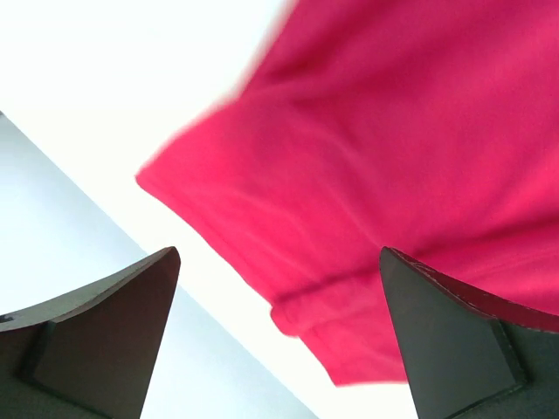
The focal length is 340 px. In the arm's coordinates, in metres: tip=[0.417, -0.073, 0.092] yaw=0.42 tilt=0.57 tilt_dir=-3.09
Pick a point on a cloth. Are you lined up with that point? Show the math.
Cloth: pixel (393, 122)
Going straight down, the gripper lands at: (339, 180)
Gap right in the image ≈ 0.024 m
Gap up in the image ≈ 0.043 m
Image right, in the arm's axes = (cos(yaw), sin(yaw)) = (cos(0.42), sin(0.42)) = (0.913, 0.408)
Image up, in the arm's axes = (-sin(yaw), cos(yaw)) = (-0.408, 0.913)
Move = gap right · image right + gap up · image up = 0.024 · (0.913, 0.408) + 0.043 · (-0.408, 0.913) = (0.004, 0.049) m
Target = tip + move = (0.417, -0.073) + (0.004, 0.049) = (0.421, -0.024) m
Length of the move = √(0.004² + 0.049²) = 0.049 m
Lined up (within 0.02 m)? 0.049 ≥ 0.02, so no
